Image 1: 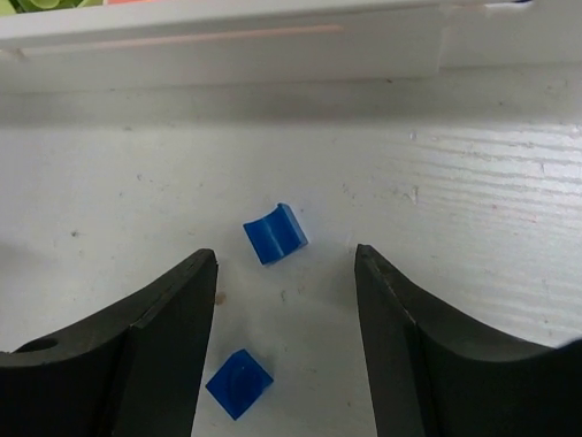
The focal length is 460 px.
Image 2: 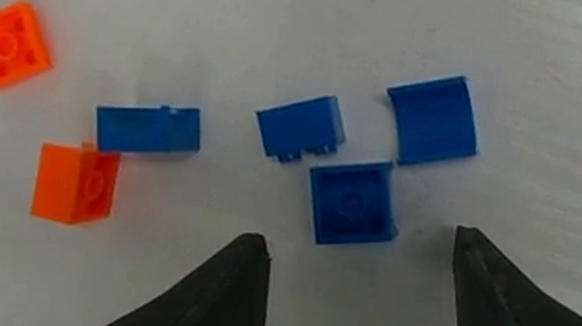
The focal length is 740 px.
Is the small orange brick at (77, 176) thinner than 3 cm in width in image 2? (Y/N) Y
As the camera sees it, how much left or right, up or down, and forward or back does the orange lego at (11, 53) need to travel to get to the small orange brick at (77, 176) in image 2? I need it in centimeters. 2.0 cm to the right / 2.7 cm down / 1.2 cm back
